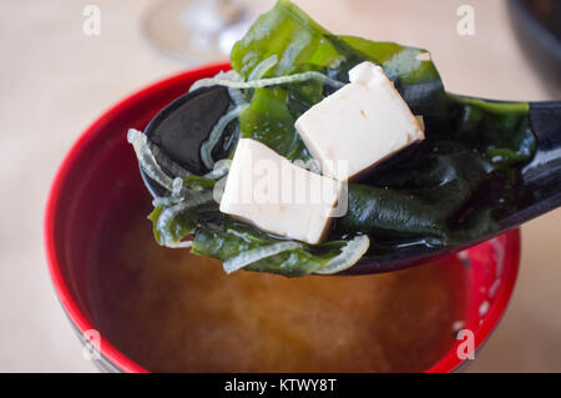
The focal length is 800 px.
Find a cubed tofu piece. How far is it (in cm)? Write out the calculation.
Position in the image: (358, 124)
Endpoints: (312, 154), (400, 96)
Apparent size = √((400 - 312)² + (154 - 96)²) = 105 px
Physical size ≈ 2.1 cm
Distance from the camera = focal length · physical size / apparent size = 800 · 2.1 / 105 = 16.0 cm
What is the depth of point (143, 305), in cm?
19.5
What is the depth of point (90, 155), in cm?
18.5
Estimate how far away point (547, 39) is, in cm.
21.4
